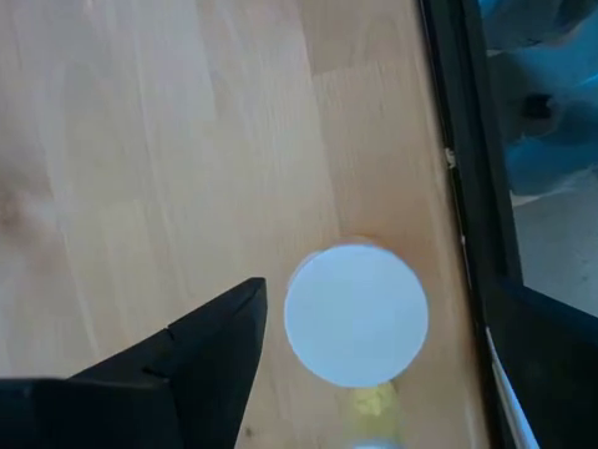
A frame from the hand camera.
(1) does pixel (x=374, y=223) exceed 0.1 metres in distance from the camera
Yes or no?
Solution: yes
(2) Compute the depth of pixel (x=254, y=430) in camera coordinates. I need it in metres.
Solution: 0.206
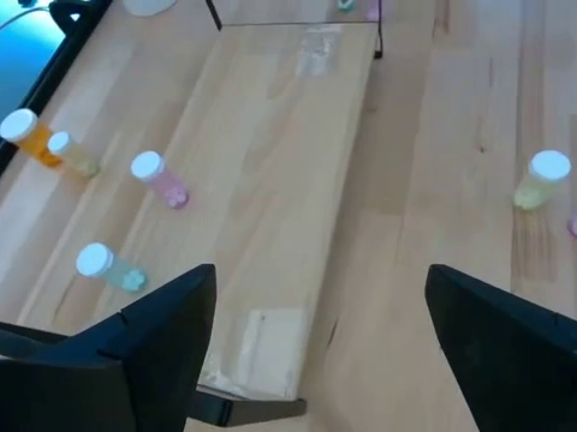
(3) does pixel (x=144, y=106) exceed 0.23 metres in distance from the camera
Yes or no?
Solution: yes
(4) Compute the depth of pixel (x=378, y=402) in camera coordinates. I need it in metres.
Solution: 0.307
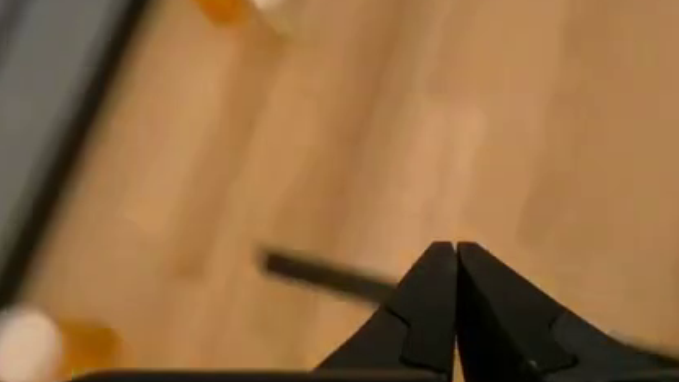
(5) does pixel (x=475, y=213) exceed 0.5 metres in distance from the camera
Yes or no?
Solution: no
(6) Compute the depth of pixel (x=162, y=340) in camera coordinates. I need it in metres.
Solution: 0.406
